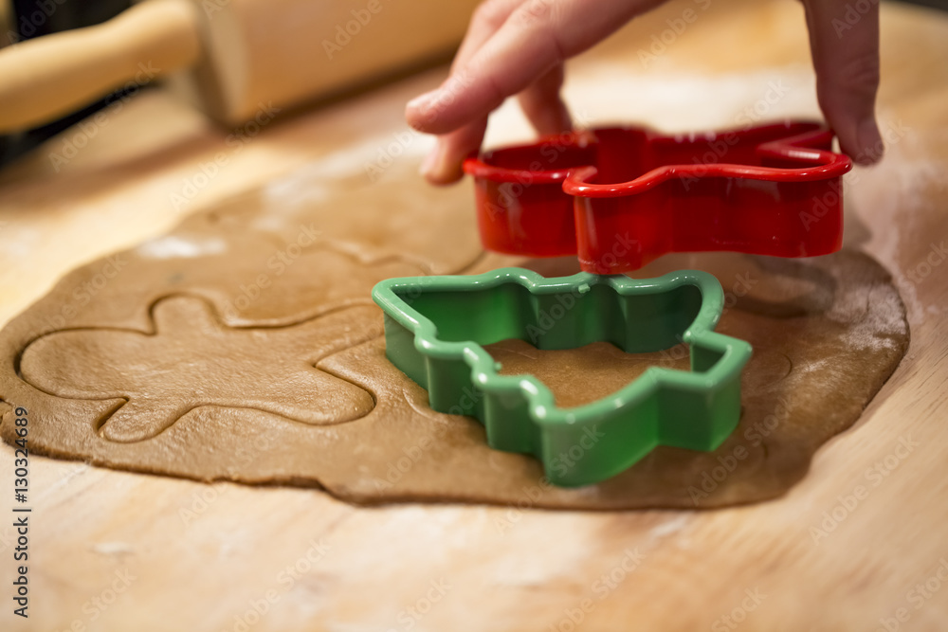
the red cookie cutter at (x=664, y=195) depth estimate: 32.6 cm.
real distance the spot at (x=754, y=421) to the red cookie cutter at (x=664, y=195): 6.5 cm.
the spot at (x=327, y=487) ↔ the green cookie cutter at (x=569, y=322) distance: 7.1 cm.
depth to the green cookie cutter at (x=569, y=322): 31.6 cm.
